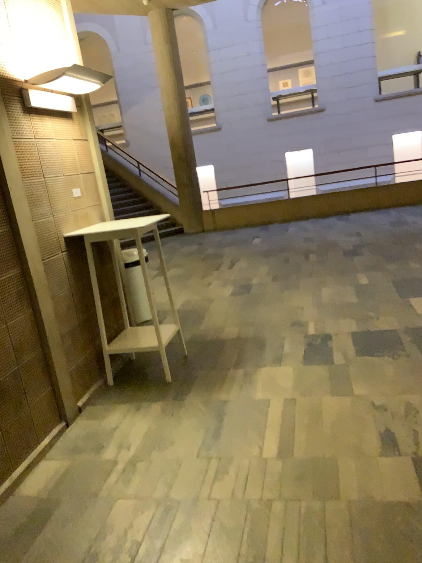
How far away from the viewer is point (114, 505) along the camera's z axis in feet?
7.33

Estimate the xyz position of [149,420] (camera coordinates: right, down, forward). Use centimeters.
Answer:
(-38, 91, 296)

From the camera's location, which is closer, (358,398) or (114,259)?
(358,398)

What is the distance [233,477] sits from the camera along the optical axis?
90.7 inches

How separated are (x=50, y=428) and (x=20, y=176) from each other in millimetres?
1521

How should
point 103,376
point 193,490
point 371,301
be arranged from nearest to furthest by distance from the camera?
1. point 193,490
2. point 103,376
3. point 371,301

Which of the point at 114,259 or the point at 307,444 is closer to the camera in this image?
the point at 307,444

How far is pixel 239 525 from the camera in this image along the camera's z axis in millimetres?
1993

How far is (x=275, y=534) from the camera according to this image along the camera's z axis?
1914 millimetres

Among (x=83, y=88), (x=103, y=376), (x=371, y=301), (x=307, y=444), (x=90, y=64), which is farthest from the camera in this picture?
(x=371, y=301)

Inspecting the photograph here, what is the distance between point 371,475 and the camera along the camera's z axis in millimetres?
2158

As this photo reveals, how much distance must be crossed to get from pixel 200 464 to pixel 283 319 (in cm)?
215

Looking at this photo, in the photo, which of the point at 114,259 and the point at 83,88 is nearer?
the point at 83,88

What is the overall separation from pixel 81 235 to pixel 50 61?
123 centimetres

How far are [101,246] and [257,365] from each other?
4.82 feet

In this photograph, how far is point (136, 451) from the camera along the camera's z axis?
8.71 feet

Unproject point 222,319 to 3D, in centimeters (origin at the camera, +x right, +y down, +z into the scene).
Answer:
(12, 43, 463)

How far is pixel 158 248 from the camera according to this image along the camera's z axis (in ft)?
12.3

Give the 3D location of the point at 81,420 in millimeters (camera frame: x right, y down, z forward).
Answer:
(-844, 949, 3074)

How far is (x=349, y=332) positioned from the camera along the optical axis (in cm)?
383

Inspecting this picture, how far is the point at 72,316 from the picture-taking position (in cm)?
327

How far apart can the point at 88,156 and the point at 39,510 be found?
8.22ft

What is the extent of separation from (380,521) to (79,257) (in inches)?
97.8
